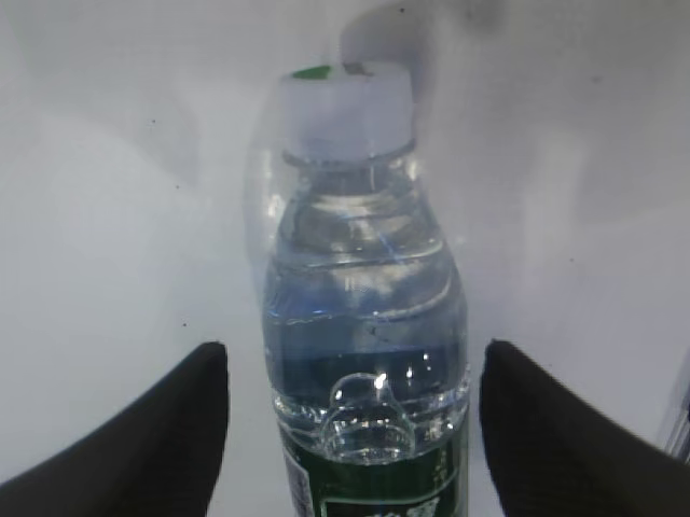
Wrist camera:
Question: Where along the depth axis is the spot at (394, 26), counting from the camera?
Answer: about 0.146 meters

Question: camera to the spot at (66, 191) distance pls
Answer: about 0.172 meters

Question: If I'm looking through this camera, how far away is the spot at (116, 462)?
Answer: about 0.074 meters

Question: camera to the spot at (235, 181) distance pls
Answer: about 0.168 meters

